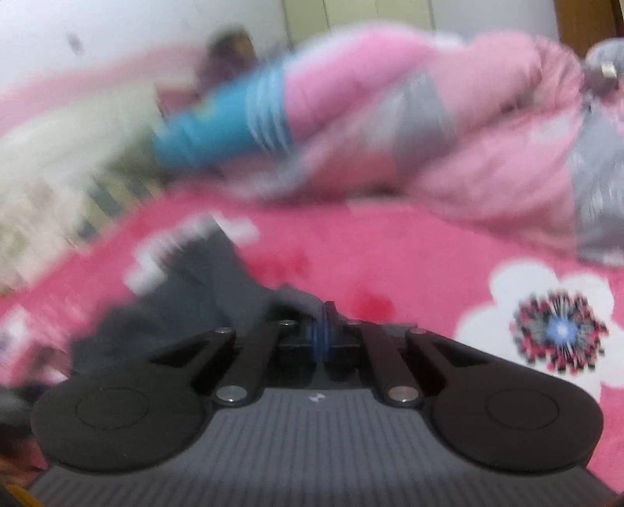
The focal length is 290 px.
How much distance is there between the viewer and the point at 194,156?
63.0 cm

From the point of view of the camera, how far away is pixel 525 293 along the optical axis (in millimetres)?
278

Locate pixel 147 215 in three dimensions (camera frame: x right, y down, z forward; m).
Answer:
(-0.450, -0.075, 0.670)

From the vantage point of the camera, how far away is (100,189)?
710 mm

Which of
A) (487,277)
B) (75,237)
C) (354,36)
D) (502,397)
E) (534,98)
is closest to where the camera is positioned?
(502,397)

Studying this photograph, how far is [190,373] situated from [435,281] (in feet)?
1.055

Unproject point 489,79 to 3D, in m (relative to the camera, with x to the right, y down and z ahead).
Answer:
(0.303, -0.292, 0.391)

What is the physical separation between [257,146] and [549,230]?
21.07 inches

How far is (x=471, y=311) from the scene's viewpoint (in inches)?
11.13

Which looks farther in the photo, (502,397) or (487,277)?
(487,277)

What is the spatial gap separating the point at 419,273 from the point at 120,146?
3.461 feet

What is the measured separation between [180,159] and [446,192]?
24.10 inches

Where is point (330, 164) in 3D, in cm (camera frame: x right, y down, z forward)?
(2.1, -13.8, 49.5)

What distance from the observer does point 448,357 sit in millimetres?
72

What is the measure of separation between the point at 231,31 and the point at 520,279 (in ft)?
4.522

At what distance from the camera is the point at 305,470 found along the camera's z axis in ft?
0.126

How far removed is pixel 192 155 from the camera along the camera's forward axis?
62.9 cm

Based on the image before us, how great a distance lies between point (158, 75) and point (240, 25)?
0.705m

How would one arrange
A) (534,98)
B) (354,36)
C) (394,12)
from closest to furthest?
(534,98)
(354,36)
(394,12)

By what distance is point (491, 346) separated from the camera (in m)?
0.238

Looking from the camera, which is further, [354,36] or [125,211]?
[125,211]

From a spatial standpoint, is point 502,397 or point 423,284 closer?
point 502,397

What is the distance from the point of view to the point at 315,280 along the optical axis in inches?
14.87
